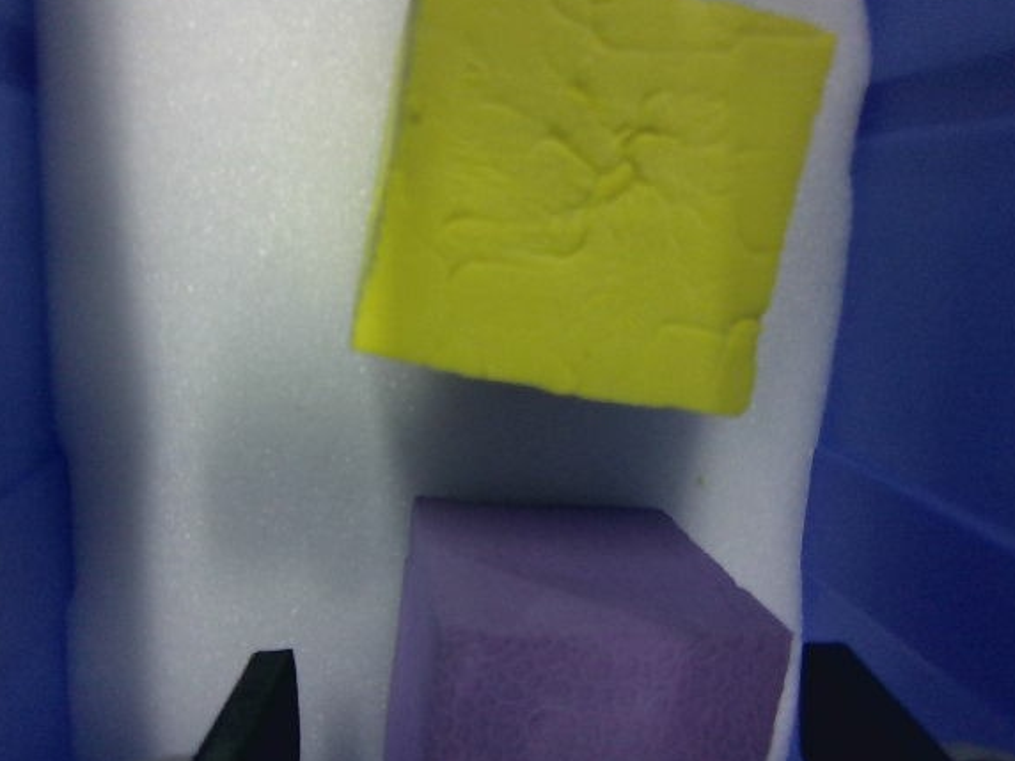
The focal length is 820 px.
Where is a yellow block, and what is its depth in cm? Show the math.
Location: (590, 178)
Endpoints: (392, 140), (784, 233)
Size in pixels = sqrt((784 - 392)^2 + (233 - 140)^2) = 403 px
Real size: about 6.0 cm
Depth = focal length * real size / size in pixels = 820 * 6.0 / 403 = 12.2 cm
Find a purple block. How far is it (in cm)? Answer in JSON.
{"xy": [590, 657], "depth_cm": 13.0}
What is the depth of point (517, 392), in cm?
18.6
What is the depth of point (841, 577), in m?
0.187
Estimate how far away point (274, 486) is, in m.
0.181
